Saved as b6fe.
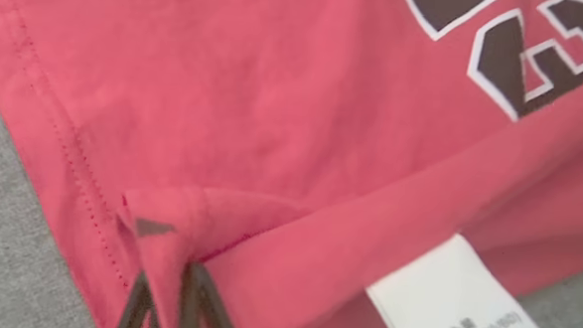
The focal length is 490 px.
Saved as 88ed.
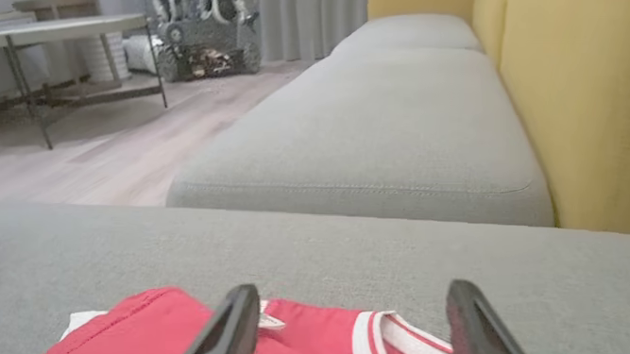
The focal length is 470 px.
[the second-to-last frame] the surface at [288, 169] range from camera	6 inches
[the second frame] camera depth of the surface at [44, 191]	65 inches
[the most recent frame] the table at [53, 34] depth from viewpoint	81 inches
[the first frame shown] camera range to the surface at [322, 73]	6 inches
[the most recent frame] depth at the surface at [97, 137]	87 inches
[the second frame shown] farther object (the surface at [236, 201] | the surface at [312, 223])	The surface at [236, 201]
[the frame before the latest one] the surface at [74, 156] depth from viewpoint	5 inches
